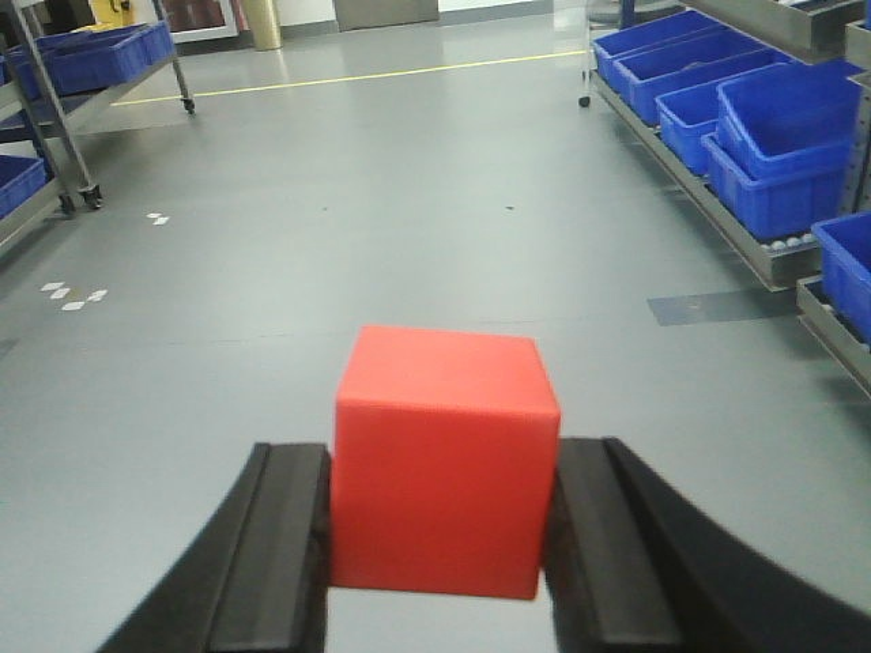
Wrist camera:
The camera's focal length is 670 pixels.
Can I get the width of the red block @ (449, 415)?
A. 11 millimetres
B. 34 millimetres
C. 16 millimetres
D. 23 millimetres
B
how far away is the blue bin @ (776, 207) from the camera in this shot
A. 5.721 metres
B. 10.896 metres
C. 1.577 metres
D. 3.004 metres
C
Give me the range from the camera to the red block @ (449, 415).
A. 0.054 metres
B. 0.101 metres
B
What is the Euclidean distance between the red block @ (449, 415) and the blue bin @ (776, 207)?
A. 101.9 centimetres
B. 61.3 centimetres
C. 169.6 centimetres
C
